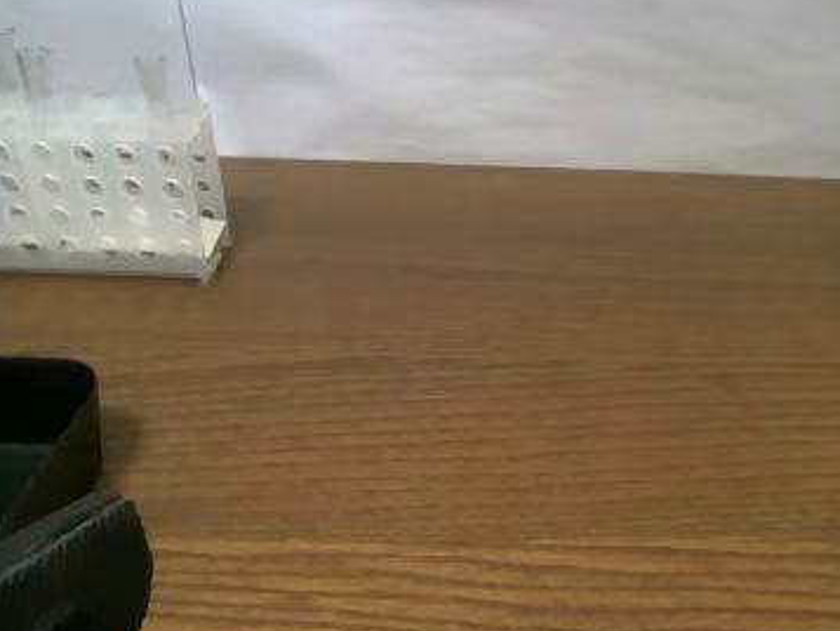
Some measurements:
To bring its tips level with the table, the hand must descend 17.0 cm.
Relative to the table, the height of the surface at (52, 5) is 11.2 cm.
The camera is 24.9 cm above the table.
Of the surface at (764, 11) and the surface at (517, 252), the surface at (517, 252) is lower.
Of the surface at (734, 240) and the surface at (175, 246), the surface at (175, 246) is higher.
